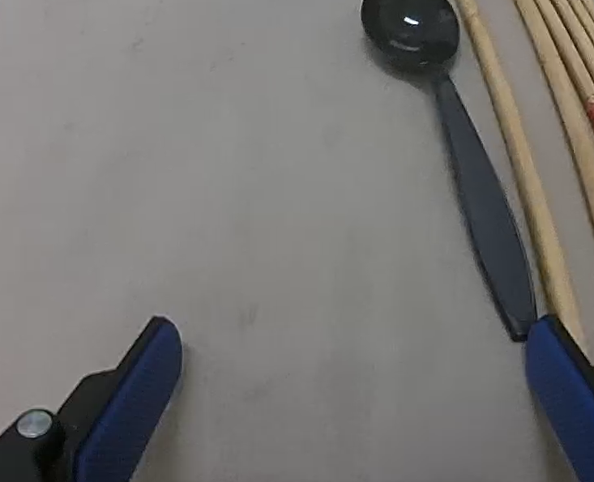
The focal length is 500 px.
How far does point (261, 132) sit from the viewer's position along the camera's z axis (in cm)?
15.7

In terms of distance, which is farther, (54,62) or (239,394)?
(54,62)

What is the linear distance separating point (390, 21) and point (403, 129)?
1.56 inches

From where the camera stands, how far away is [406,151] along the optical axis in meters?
0.145

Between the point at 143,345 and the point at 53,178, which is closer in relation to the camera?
the point at 143,345

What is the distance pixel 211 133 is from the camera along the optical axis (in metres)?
0.160

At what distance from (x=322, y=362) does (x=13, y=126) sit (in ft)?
0.523

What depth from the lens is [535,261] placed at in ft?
0.404

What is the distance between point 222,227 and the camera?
0.142 m

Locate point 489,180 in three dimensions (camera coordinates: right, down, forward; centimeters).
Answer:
(5.4, -1.7, 13.1)

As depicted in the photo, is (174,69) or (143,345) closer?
(143,345)

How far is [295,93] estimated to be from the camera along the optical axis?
0.535 ft

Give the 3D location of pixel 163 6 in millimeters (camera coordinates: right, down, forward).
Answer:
(-64, -105, 203)

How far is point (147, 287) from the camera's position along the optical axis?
13.7 cm

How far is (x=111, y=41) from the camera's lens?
0.196 metres

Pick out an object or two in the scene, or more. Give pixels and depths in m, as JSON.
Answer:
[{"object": "black plastic spoon", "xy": [462, 151], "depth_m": 0.137}]

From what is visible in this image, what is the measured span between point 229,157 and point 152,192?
0.027m

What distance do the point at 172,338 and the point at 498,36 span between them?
0.503ft
